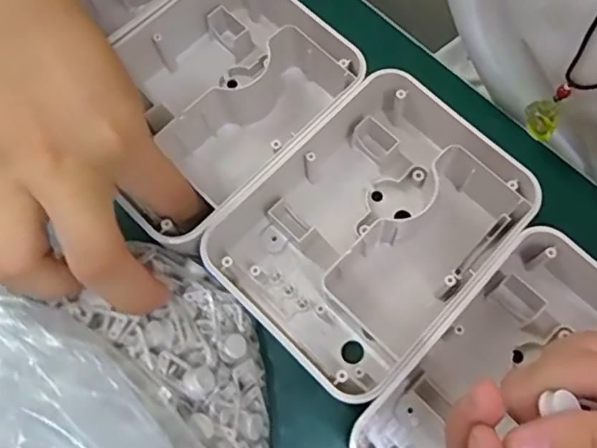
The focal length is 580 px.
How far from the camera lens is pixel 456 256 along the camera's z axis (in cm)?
27.1

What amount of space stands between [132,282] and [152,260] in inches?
2.10

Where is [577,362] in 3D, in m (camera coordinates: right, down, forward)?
(0.084, 0.041, 0.170)

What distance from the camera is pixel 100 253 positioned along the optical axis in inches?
7.58

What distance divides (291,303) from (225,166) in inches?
3.07

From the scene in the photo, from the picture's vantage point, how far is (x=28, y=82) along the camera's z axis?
8.14 inches

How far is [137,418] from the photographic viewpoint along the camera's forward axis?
181mm

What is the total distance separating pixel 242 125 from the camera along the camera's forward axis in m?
0.301

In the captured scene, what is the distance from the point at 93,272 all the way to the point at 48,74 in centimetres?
7.4

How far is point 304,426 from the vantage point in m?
0.264

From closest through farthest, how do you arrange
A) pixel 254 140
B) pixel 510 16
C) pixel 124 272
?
pixel 124 272 → pixel 510 16 → pixel 254 140

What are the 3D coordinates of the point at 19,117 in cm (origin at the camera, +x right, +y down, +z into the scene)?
(-9.6, -3.7, 20.6)

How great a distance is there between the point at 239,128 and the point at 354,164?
63 millimetres

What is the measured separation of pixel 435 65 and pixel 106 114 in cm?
18.8

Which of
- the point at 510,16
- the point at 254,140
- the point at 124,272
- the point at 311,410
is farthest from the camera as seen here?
the point at 254,140

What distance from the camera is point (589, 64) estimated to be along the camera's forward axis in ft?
0.719

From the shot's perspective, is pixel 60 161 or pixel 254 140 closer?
pixel 60 161

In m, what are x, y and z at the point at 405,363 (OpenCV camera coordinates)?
(0.043, 0.054, 0.228)

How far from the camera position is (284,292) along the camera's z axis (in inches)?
10.83

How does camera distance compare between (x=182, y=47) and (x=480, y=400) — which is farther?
(x=182, y=47)

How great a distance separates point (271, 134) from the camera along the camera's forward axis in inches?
11.84

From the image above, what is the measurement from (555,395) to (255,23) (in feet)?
0.800

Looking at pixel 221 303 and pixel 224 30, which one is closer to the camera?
pixel 221 303
